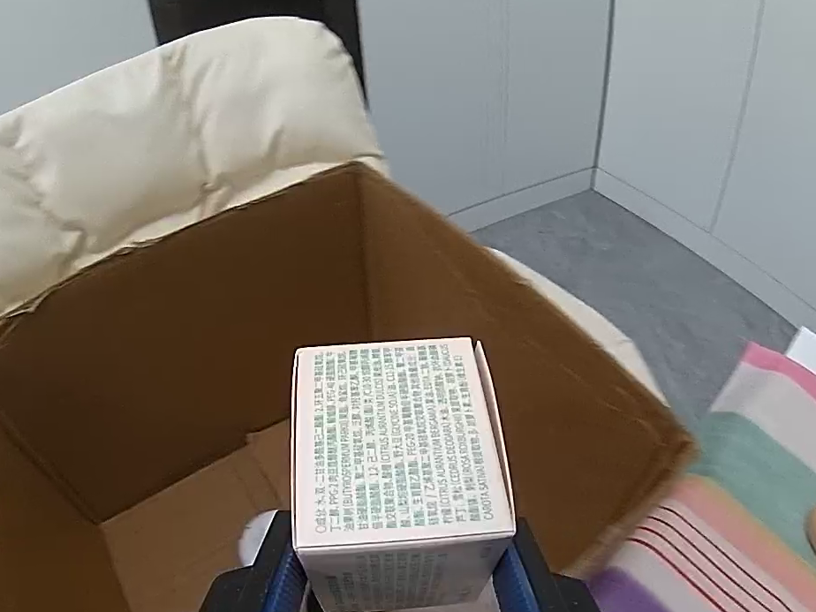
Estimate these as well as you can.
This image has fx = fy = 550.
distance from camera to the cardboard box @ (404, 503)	10.1 cm
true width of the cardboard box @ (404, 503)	4.2 cm
